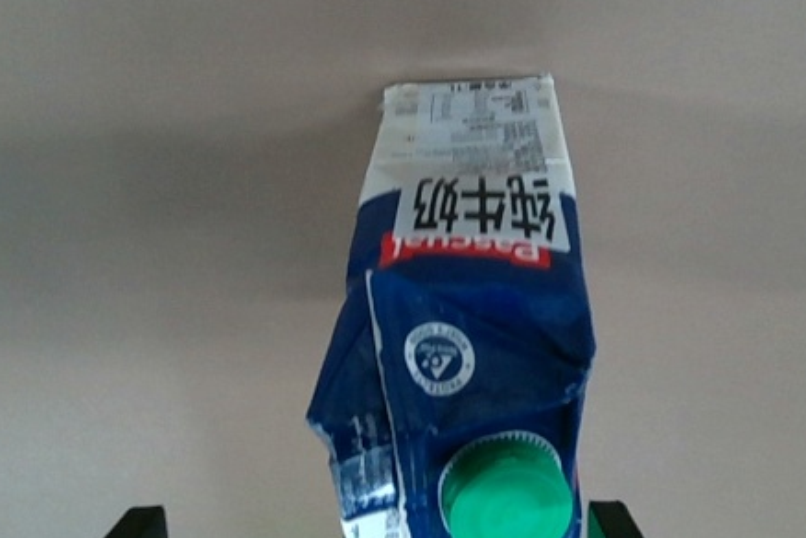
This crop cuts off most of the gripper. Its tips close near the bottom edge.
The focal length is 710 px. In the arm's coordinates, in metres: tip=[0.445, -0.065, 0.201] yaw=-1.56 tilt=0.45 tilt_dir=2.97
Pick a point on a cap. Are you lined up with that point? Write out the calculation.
Cap: at (505, 491)
Going straight down, the gripper lands at: (380, 502)
Gap right in the picture ≈ 0.029 m
Gap up in the picture ≈ 0.005 m
Picture right, in the arm's axes = (cos(yaw), sin(yaw)) = (cos(-1.56), sin(-1.56)) = (0.011, -1.000)
Picture up, in the arm's axes = (-sin(yaw), cos(yaw)) = (1.000, 0.011)
Move = gap right × picture right + gap up × picture up = 0.029 × (0.011, -1.000) + 0.005 × (1.000, 0.011) = (0.005, -0.029) m
New position = tip + move = (0.445, -0.065) + (0.005, -0.029) = (0.450, -0.094) m
Length of the move = √(0.005² + (-0.029)²) = 0.029 m
Lined up (within 0.02 m)? 0.029 ≥ 0.02, so no
